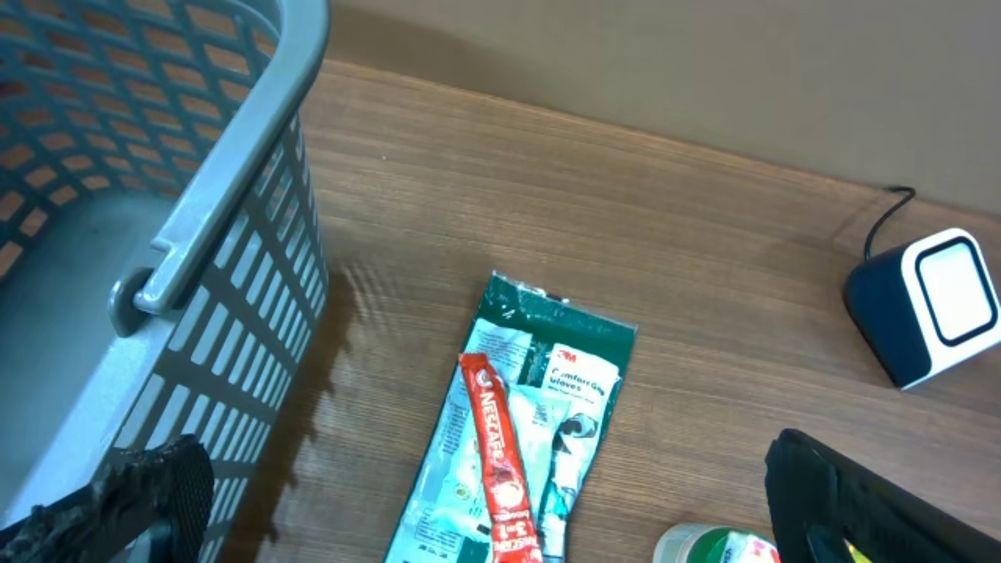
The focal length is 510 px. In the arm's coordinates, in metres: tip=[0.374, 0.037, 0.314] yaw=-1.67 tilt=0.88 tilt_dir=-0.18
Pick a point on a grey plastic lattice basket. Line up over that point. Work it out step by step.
Grey plastic lattice basket: at (116, 68)
Where the gripper would land: (459, 495)
Offset right in the image ≈ -0.234 m
Offset up in the image ≈ 0.248 m
Image right, in the arm's axes = (cos(yaw), sin(yaw)) = (cos(-1.67), sin(-1.67)) = (-0.099, -0.995)
Image up, in the arm's axes = (-sin(yaw), cos(yaw)) = (0.995, -0.099)
Move = offset right × image right + offset up × image up = -0.234 × (-0.099, -0.995) + 0.248 × (0.995, -0.099) = (0.270, 0.208) m
Goal = tip + move = (0.374, 0.037) + (0.270, 0.208) = (0.644, 0.245) m
Distance to move = √(0.270² + 0.208²) = 0.341 m
Already lined up (within 0.02 m)? 0.341 ≥ 0.02, so no
